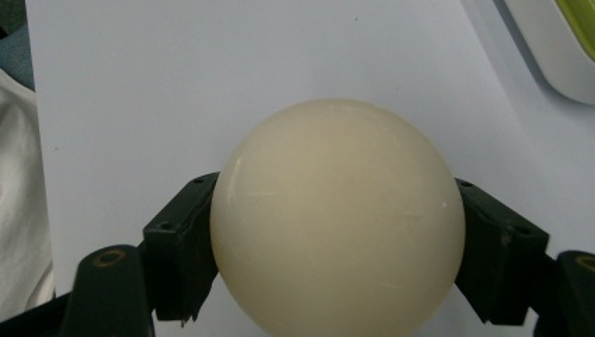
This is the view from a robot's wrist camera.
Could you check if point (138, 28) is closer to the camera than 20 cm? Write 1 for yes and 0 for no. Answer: 1
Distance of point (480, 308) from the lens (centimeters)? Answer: 7.4
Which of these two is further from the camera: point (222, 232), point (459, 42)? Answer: point (459, 42)
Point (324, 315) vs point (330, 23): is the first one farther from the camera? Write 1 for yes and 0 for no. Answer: 0
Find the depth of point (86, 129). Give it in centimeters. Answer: 14.0
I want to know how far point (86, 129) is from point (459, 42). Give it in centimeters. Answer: 18.4
